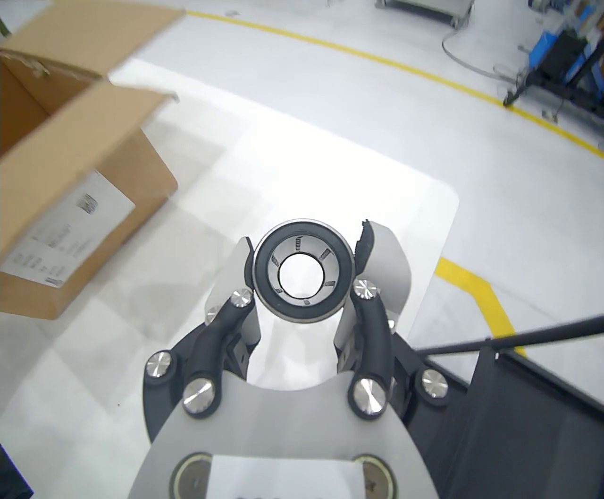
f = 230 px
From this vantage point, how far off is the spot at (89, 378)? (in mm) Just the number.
231
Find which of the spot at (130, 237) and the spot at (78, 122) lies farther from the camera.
spot at (130, 237)
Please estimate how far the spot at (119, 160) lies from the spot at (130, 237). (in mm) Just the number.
107
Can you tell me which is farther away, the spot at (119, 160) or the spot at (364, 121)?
spot at (364, 121)
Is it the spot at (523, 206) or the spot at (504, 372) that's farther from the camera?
spot at (523, 206)
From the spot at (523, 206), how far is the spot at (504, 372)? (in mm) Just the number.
1124
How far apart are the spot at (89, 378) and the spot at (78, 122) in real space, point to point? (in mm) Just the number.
257
